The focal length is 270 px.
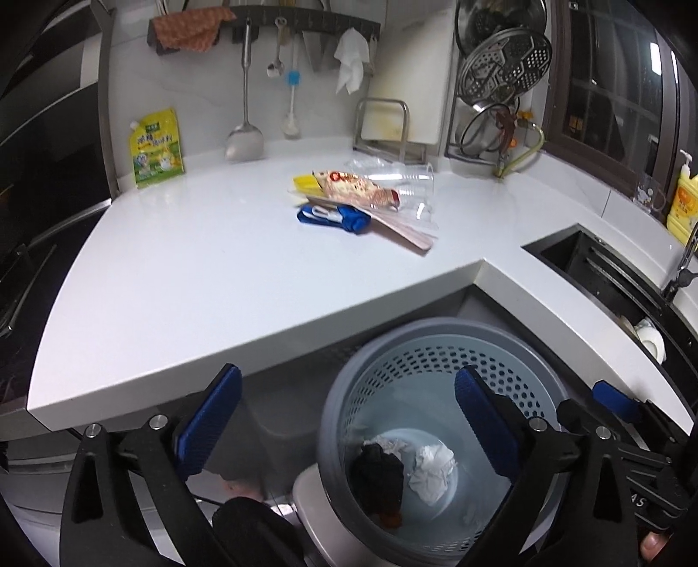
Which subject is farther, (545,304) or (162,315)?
(545,304)

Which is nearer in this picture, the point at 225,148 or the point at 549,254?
the point at 549,254

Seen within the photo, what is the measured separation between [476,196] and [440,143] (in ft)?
0.64

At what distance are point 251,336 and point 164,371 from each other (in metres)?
0.07

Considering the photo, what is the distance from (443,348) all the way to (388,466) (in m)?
0.21

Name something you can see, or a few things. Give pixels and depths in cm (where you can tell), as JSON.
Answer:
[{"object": "dish rack", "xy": [497, 87], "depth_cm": 44.7}, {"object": "rail", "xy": [292, 19]}, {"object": "grey perforated trash basket", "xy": [441, 344], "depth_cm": 30.1}, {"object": "flat pink packet", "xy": [405, 229], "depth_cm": 28.7}, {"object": "yellow soap bottle", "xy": [683, 201]}, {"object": "yellow-green pouch", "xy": [157, 148], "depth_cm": 43.5}]

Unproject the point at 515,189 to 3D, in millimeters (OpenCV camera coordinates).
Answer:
(484, -298, 626)

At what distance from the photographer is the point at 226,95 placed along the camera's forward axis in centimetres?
46.3

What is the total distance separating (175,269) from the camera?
222 mm

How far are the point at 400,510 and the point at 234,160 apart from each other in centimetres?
78.5

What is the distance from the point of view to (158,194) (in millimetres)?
406

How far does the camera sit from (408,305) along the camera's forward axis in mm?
248

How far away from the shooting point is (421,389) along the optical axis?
1.155 ft

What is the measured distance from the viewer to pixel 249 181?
0.44 metres

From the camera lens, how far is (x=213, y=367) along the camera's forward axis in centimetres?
16.3

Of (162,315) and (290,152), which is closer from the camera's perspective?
(162,315)

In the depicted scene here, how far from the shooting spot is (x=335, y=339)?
0.22m

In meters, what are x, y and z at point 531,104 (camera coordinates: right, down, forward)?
(0.566, -0.583, 0.525)
